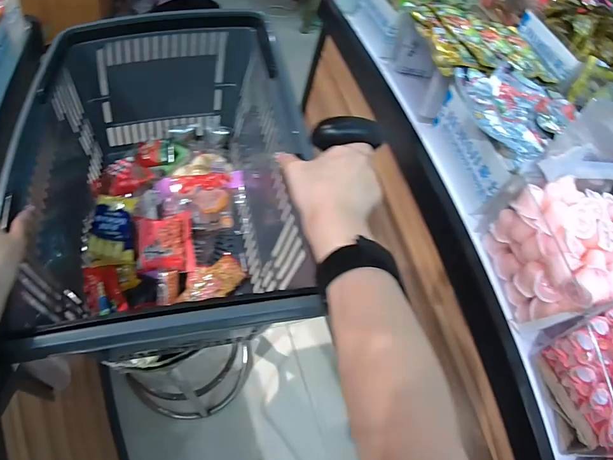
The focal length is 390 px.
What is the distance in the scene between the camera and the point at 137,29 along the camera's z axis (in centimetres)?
52.4

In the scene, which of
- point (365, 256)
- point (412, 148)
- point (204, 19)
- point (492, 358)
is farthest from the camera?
point (412, 148)

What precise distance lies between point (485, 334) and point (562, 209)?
0.687 feet

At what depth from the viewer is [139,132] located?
0.625 meters

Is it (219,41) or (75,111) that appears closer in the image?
(75,111)

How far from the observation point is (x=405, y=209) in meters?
0.691

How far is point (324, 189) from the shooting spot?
32.3 centimetres

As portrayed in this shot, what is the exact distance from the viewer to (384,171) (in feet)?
2.464

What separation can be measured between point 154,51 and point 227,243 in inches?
12.83

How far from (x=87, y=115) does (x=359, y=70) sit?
52.8 centimetres

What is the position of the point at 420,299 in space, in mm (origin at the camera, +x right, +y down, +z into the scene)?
(209, 125, 689)

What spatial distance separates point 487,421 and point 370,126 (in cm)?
48.1

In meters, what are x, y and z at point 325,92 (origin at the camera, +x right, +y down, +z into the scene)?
(0.041, -0.360, 0.974)

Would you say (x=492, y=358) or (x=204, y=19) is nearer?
(x=492, y=358)

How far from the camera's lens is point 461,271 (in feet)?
1.767

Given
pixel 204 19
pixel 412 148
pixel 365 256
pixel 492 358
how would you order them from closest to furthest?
pixel 365 256
pixel 492 358
pixel 204 19
pixel 412 148

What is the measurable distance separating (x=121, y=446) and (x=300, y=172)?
38.38 inches

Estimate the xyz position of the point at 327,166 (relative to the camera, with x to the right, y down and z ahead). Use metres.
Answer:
(0.018, -0.056, 0.340)

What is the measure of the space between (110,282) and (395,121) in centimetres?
53.8

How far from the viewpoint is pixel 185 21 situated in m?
0.536

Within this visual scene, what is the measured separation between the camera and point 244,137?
0.637 meters

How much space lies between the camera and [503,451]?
0.476 metres

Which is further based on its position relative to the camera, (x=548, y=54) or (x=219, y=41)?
(x=548, y=54)
